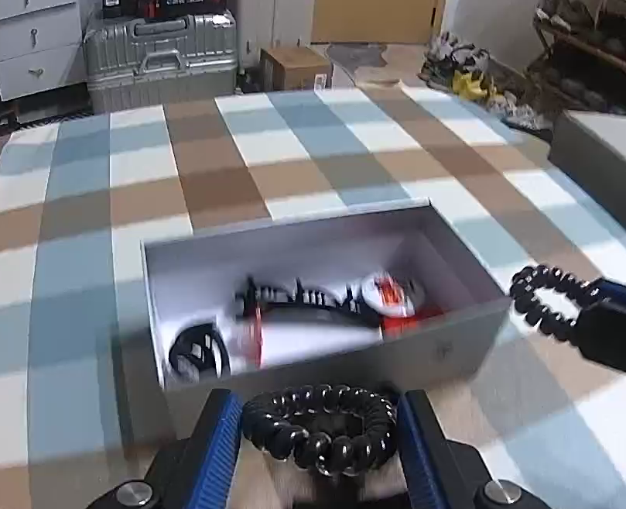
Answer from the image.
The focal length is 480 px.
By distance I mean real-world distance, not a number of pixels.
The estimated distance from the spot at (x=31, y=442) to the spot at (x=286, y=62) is 144.9 centimeters.
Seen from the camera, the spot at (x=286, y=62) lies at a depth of 146.6 centimeters.
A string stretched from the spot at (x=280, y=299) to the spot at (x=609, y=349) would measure 20.3 centimeters.
